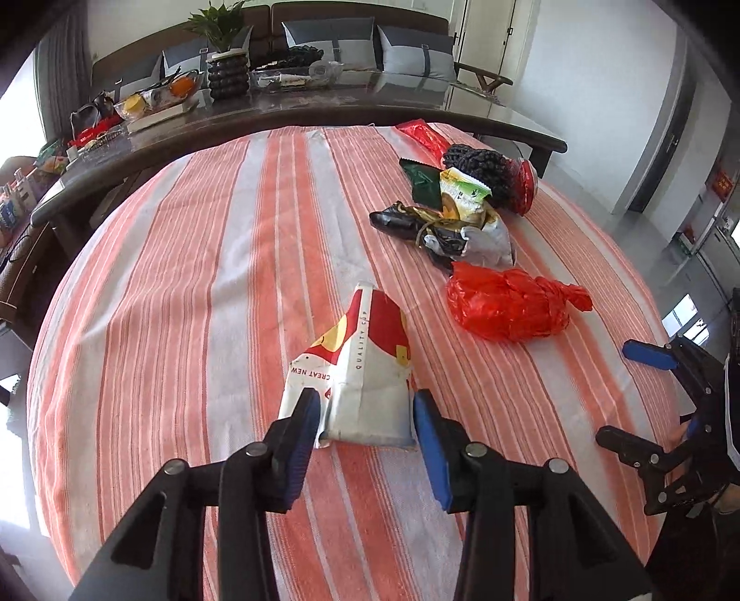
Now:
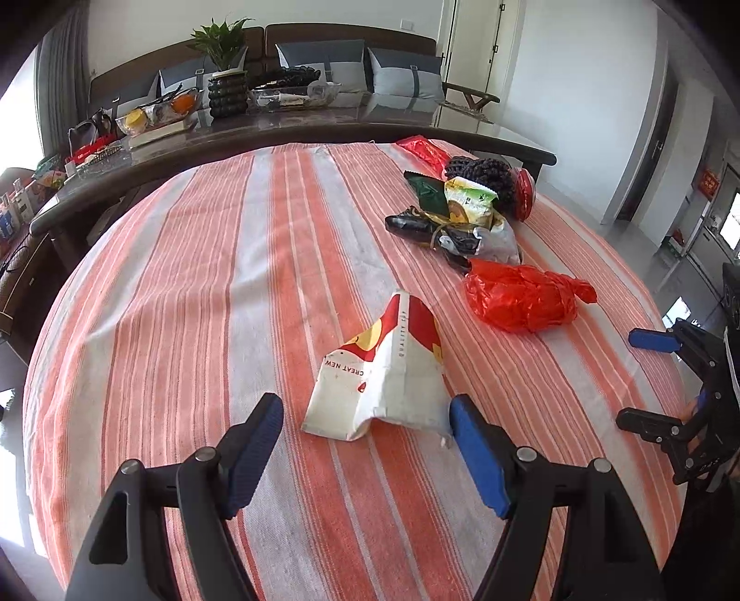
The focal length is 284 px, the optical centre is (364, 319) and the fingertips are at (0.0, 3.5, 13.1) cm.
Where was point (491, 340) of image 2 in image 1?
[470, 349]
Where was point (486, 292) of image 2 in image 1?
[466, 301]
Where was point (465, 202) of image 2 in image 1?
[457, 196]
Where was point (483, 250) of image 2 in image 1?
[470, 251]
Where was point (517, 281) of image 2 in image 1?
[502, 289]
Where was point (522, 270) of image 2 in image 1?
[509, 276]
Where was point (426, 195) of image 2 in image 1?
[421, 185]
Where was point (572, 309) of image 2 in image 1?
[561, 320]
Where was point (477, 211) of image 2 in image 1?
[468, 207]
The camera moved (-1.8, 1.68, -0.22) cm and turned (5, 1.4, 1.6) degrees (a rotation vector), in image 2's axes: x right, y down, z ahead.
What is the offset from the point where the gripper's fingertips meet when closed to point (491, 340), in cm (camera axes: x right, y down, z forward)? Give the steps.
In image 1: (470, 349)
Lens distortion: small
Corrected for the turn = (470, 349) rotated by (-5, -1.4, -1.6) degrees = (465, 371)
Disparity in y = 371 - 340 = 31 px
Pixels from centre = 371 - 319 = 52 px
Depth = (focal length * move down - pixels from centre * move ahead) / disparity = (284 * 1.68 - 52 * (-0.22)) / 31 = (477.12 - (-11.44)) / 31 = 488.56 / 31 = 15.8 cm
Right of the camera ~ 7.5 cm
Down from the camera ~ 1.3 cm
Offset = (right, down, depth) - fingertips = (7.5, 1.3, 15.8) - (0.0, 3.5, 13.1) = (7.5, -2.2, 2.7) cm
Would closing now pinch that exact spot? no
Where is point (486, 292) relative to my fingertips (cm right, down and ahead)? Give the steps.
In image 1: (466, 301)
Lens distortion: small
Corrected for the turn = (466, 301) rotated by (-5, -1.4, -1.6) degrees = (458, 323)
Disparity in y = 323 - 292 = 31 px
Pixels from centre = 323 - 319 = 4 px
Depth = (focal length * move down - pixels from centre * move ahead) / disparity = (284 * 1.68 - 4 * (-0.22)) / 31 = (477.12 - (-0.88)) / 31 = 478 / 31 = 15.4 cm
Right of the camera ~ 7.1 cm
Down from the camera ~ -1.5 cm
Offset = (right, down, depth) - fingertips = (7.1, -1.5, 15.4) - (0.0, 3.5, 13.1) = (7.1, -5.0, 2.3) cm
Would closing now pinch that exact spot? no
